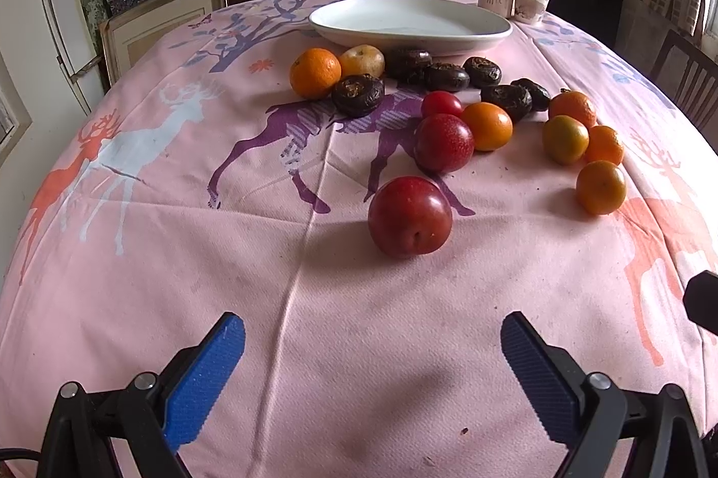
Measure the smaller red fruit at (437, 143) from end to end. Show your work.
Actual span ~ 3.6 cm
Endpoints: (415, 143), (474, 143)
Span in the image = 474 - 415 = 59 px
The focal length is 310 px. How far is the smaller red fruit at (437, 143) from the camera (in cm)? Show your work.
Depth = focal length * actual span / span in the image = 310 * 3.6 / 59 = 18.9 cm
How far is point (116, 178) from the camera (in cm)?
20.7
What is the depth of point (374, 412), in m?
0.110
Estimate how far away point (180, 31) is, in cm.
47.9
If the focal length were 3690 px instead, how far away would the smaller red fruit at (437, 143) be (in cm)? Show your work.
Depth = focal length * actual span / span in the image = 3690 * 3.6 / 59 = 225.2 cm
